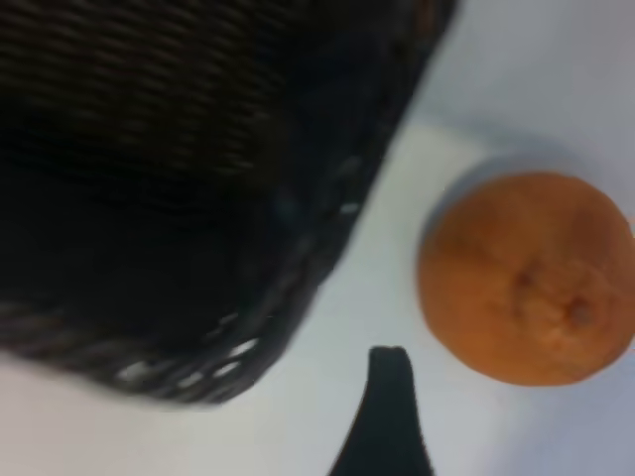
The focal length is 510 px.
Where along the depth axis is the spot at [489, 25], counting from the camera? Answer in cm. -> 20.8 centimeters
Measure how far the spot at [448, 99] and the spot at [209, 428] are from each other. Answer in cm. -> 18.0 centimeters
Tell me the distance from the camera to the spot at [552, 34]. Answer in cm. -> 21.0 centimeters
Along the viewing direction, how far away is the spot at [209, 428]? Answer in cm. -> 23.3 centimeters
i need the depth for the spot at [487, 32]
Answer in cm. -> 20.8 centimeters
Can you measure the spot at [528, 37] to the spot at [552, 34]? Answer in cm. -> 1.0 centimeters
